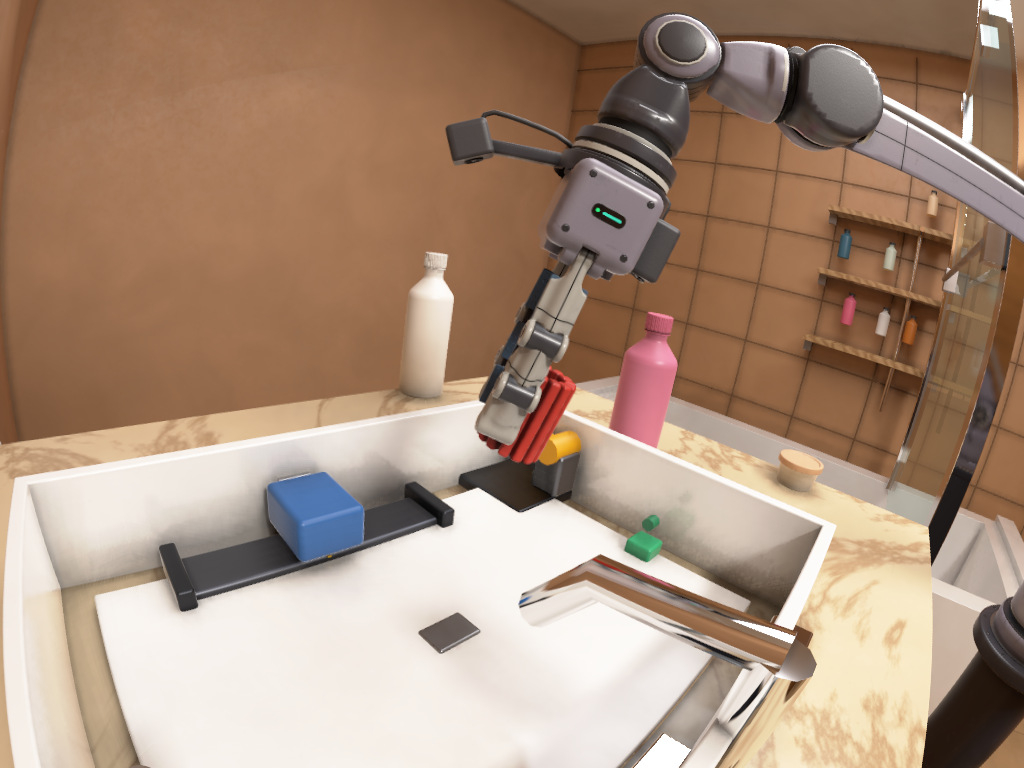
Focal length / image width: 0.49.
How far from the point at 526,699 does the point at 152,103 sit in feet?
6.975

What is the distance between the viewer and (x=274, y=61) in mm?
1619

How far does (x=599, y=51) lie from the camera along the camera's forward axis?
273.6 centimetres

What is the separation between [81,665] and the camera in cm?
19.3

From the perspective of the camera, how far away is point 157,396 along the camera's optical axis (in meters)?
1.725

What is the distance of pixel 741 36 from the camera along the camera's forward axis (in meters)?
2.113

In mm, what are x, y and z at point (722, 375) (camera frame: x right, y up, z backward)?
(1119, 45, -2521)

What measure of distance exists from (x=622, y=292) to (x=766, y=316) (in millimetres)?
880

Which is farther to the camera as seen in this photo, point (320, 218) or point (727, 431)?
point (727, 431)

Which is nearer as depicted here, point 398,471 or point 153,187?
point 398,471

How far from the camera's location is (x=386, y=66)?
1.987 m

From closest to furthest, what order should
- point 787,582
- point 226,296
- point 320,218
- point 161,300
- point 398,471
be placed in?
point 787,582
point 398,471
point 161,300
point 226,296
point 320,218

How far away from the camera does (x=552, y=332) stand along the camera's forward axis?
261 millimetres

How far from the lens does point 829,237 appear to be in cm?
203.3

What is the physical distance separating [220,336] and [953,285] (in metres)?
2.850

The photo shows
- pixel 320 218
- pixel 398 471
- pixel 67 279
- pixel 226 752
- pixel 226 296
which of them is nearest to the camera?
pixel 226 752

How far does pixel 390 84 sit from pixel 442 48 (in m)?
0.381

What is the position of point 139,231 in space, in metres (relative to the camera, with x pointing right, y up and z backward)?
(-1.412, 0.578, -1.485)

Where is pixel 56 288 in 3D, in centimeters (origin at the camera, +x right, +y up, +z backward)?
(-167.5, 35.1, -129.3)

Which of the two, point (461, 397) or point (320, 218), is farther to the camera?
point (320, 218)

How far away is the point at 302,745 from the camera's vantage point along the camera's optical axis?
0.639ft

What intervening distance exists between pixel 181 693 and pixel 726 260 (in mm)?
2711

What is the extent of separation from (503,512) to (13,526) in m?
0.397
